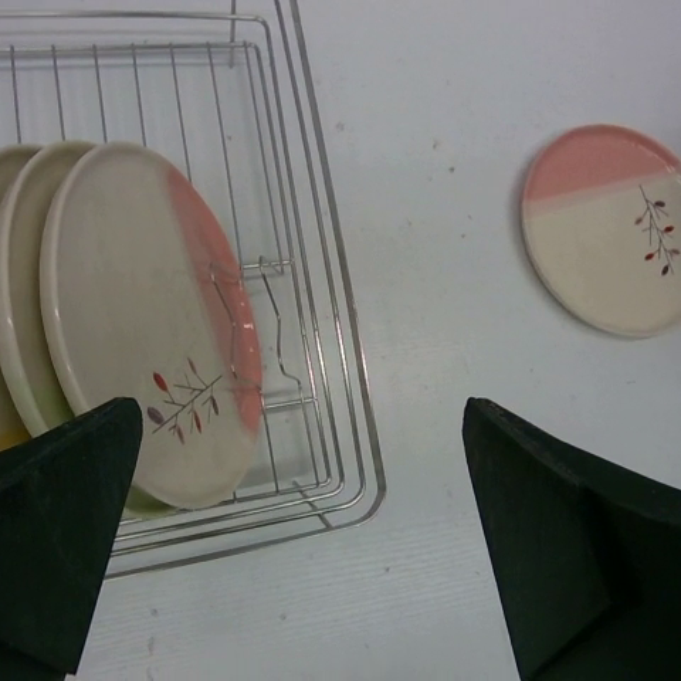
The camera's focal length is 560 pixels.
which way does the dish rack at <212, 88> need to move to get to the plain cream plate at <13, 268>? left or right?
=> left
When the plain cream plate at <13, 268> is moved over to the dish rack at <212, 88>, does it end up farther from the camera or closer to it?
=> farther
In the image, should the plain cream plate at <13, 268> move up or down to reach the dish rack at <212, 88>?
=> up
